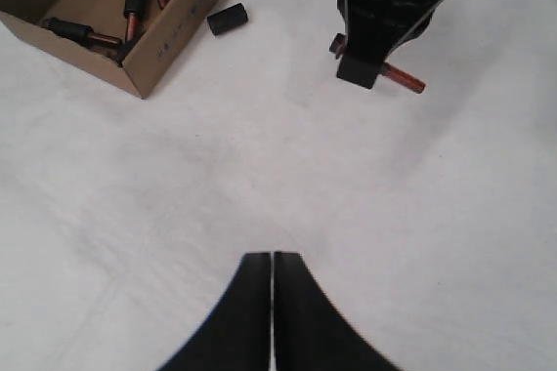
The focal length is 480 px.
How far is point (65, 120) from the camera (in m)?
0.413
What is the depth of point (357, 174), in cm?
37.1
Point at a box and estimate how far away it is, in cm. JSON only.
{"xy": [173, 39], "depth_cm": 41.1}
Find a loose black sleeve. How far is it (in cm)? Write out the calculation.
Pixel: (227, 20)
Edges: (209, 28), (246, 12)
Span in pixels = √((246 - 209)² + (28 - 12)²) = 40 px
Physical span ≈ 3.5 cm
Depth = focal length · physical span / span in pixels = 480 · 3.5 / 40 = 42.0 cm
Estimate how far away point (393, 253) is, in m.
0.346
